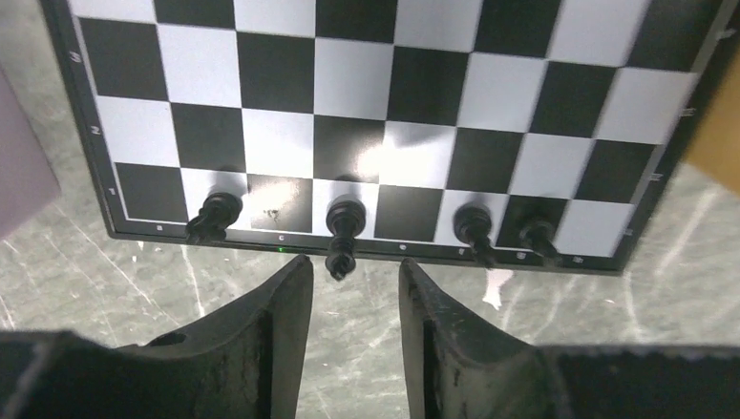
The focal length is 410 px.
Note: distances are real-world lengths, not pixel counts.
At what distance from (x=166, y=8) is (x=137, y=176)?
0.263ft

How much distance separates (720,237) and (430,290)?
22.2cm

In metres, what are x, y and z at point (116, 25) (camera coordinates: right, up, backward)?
(-0.101, 0.073, -0.164)

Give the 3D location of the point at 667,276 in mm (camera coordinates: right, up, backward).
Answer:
(181, -40, -246)

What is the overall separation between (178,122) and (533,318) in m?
0.235

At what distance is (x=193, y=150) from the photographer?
0.191 metres

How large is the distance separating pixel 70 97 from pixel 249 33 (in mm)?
87

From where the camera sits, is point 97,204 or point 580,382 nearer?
point 580,382

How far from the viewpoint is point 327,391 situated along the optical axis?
1.009ft

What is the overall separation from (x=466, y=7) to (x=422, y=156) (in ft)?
0.208

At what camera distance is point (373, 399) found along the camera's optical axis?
312 millimetres

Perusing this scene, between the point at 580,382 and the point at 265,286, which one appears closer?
the point at 580,382

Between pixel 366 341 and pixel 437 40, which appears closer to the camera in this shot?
pixel 437 40

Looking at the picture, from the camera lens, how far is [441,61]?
0.168 m

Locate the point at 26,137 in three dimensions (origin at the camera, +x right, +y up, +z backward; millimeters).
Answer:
(-168, 35, -200)

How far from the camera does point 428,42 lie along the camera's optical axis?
164 mm

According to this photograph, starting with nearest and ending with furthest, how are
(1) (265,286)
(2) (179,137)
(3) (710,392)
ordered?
(3) (710,392) → (1) (265,286) → (2) (179,137)

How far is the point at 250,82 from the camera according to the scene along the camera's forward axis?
6.85 inches

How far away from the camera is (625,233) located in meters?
0.211

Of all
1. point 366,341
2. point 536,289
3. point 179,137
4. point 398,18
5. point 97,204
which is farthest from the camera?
point 366,341

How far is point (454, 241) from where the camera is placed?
21.5cm

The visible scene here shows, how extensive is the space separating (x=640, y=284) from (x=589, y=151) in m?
0.115

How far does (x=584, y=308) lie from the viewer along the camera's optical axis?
260 mm
